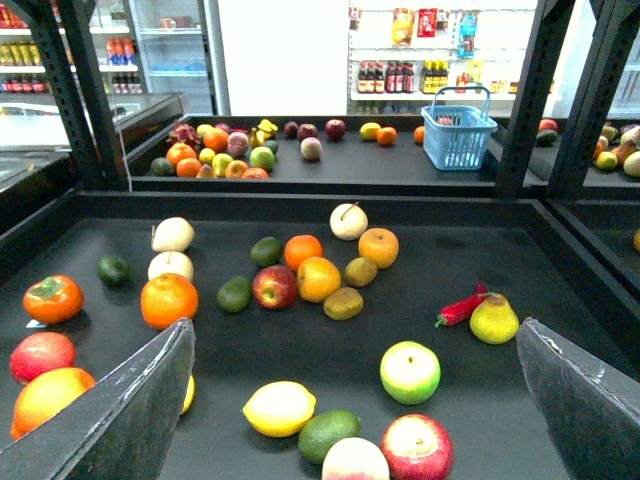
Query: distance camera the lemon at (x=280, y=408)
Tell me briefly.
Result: 50.2cm, roughly.
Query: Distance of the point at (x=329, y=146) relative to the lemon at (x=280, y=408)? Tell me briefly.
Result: About 125.1cm.
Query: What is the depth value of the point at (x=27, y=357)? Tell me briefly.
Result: Depth: 55.7cm.
